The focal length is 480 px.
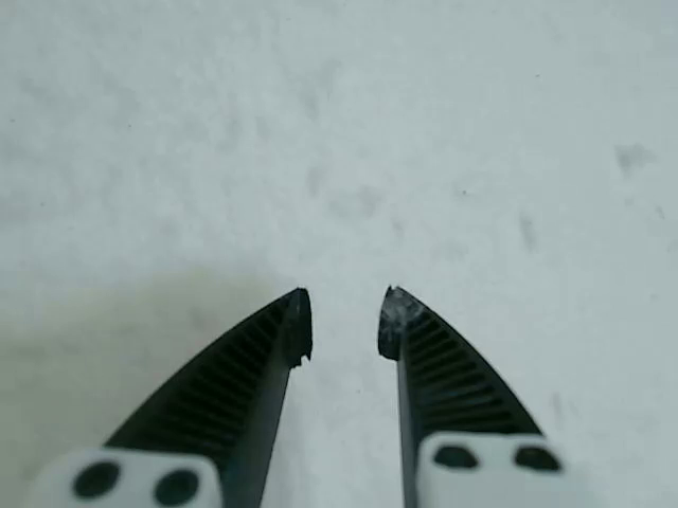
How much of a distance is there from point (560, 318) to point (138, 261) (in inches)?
6.86

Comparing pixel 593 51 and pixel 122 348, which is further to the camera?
pixel 593 51

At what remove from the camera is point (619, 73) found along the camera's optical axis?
0.26 meters

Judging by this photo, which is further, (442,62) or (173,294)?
(442,62)

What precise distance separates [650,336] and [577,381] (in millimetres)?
52

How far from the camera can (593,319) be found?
8.64 inches

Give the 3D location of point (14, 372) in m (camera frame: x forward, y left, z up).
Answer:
(0.138, 0.097, -0.034)

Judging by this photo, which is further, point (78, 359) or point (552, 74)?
point (552, 74)

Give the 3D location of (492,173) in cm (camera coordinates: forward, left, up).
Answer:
(21.4, -6.4, 3.6)

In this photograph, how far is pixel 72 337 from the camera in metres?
0.14

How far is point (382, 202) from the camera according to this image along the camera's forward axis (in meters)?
0.19

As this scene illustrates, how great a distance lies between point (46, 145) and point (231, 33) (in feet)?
0.26

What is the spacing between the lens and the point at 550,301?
213mm

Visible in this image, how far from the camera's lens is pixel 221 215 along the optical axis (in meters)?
0.17

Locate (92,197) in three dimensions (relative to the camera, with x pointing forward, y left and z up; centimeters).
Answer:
(15.4, 8.2, 1.8)

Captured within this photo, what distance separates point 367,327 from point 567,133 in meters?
0.14

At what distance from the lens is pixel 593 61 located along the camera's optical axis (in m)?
0.25

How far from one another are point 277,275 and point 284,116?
2.46 inches

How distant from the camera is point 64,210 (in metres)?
0.15

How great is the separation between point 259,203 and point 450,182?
84 millimetres

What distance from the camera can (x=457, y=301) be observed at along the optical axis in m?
0.20
